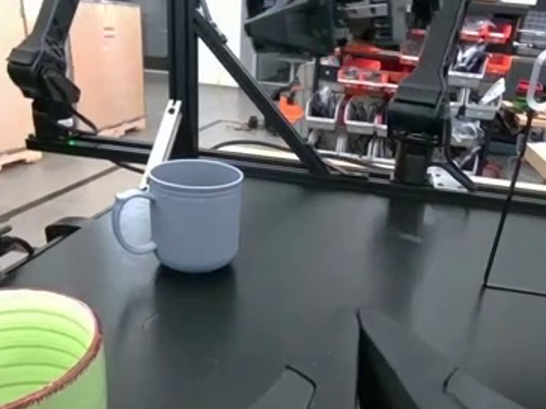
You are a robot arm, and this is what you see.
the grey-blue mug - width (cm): 11.6
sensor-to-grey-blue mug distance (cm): 42.9
